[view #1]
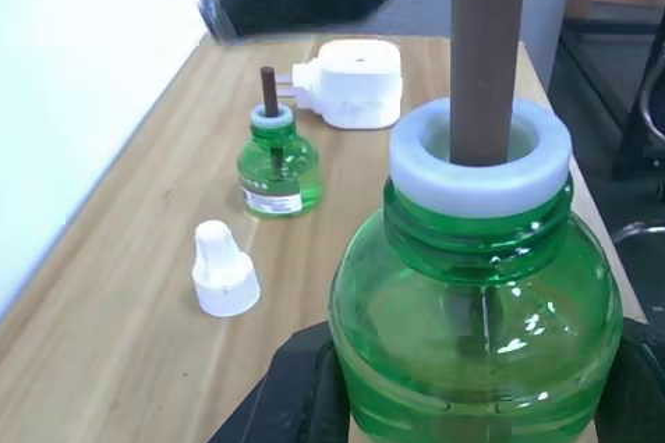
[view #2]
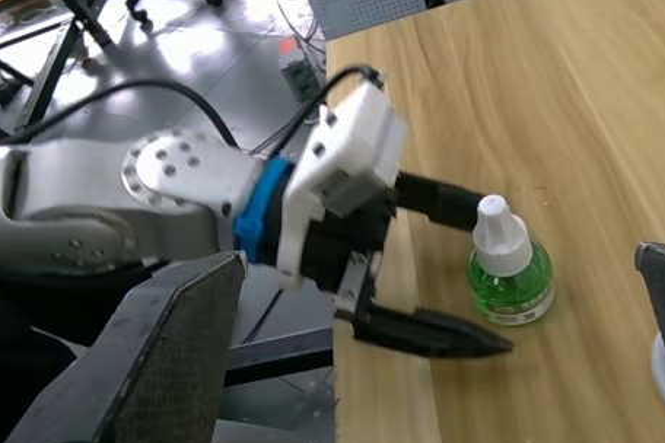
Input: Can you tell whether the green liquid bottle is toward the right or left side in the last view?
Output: right
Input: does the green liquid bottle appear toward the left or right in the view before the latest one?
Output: right
